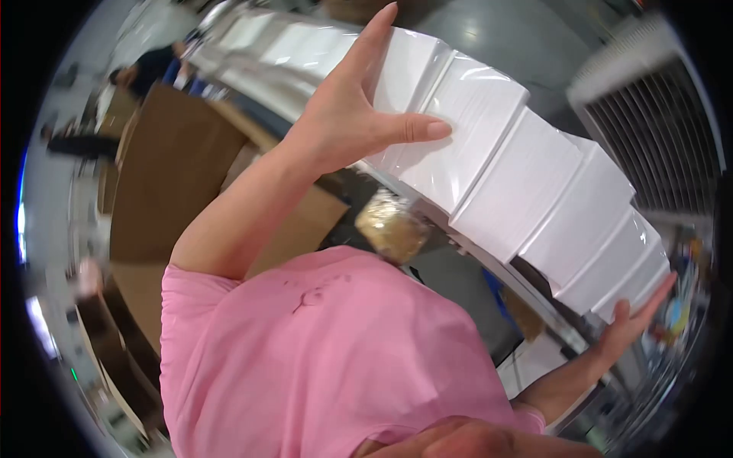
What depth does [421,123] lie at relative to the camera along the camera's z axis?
15.1cm

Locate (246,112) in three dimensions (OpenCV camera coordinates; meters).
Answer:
(-0.320, -0.287, 0.461)

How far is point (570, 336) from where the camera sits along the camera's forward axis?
1.397 feet

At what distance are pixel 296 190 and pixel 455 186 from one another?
11.8cm

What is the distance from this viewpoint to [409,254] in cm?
46.7

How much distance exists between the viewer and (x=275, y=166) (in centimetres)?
15.2

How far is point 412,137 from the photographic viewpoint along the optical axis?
0.156m

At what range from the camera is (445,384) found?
0.175m

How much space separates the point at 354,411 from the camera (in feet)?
0.404

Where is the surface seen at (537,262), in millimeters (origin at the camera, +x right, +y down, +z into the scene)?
(145, 29, 173)

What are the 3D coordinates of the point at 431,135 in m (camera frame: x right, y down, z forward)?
(0.039, -0.067, 0.154)

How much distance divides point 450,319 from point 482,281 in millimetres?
999

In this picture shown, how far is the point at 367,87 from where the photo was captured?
16.5 centimetres

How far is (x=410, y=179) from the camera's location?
185 millimetres
